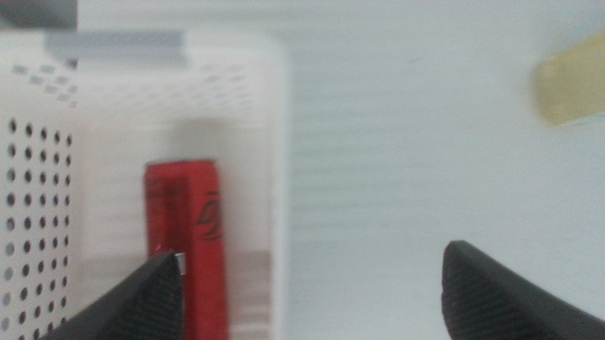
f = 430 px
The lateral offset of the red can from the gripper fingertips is 3 in left.
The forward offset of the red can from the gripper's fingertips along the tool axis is 6 in.
